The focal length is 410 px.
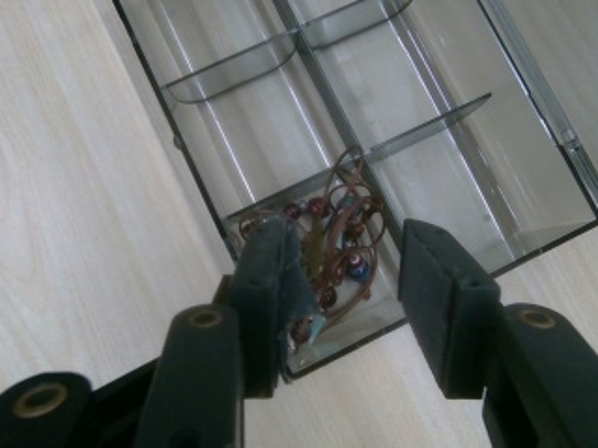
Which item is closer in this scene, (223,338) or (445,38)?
(223,338)

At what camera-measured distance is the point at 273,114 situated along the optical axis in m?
0.188

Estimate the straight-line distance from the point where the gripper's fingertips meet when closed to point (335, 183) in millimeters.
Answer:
75

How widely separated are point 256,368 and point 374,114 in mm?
144

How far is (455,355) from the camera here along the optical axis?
0.246ft

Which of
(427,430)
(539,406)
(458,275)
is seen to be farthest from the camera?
(427,430)

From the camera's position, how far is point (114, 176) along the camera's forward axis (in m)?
0.186

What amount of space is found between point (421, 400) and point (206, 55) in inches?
7.32

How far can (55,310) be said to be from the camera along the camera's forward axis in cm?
18.1

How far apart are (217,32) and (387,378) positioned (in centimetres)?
17.7

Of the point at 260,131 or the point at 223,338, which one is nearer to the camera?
the point at 223,338

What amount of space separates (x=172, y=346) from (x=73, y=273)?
0.473 ft

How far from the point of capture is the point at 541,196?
18.6 centimetres

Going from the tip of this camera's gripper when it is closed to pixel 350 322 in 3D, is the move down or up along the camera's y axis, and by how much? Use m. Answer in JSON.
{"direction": "down", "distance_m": 0.037}

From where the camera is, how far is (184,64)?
0.191m

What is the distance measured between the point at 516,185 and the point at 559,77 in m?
0.059

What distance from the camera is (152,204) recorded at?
0.185m

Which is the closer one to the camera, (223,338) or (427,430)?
(223,338)

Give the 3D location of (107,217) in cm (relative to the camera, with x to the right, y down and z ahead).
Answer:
(-8.6, -0.3, 18.5)

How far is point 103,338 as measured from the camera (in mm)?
180

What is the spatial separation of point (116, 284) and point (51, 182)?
0.056 metres

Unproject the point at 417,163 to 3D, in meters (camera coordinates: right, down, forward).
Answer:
(0.055, -0.028, 0.187)

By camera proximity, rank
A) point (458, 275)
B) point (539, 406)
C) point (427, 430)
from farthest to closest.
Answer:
1. point (427, 430)
2. point (458, 275)
3. point (539, 406)

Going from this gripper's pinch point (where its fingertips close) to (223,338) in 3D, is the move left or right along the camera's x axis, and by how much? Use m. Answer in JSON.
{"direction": "left", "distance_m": 0.023}

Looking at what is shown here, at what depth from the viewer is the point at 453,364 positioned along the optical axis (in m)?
0.076

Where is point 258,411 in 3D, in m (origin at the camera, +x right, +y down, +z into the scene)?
(-0.017, 0.082, 0.177)

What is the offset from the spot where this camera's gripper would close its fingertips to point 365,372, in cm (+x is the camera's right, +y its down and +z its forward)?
(1.8, 5.9, 6.7)
